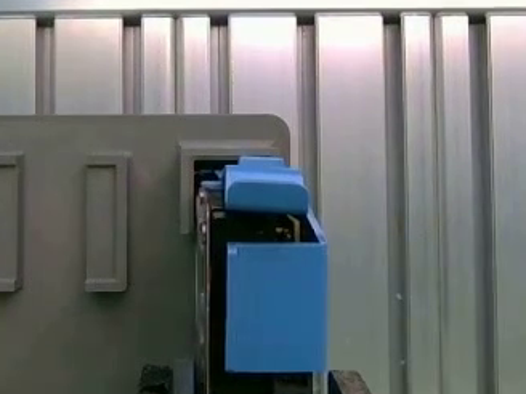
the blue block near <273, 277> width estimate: 0.02m.
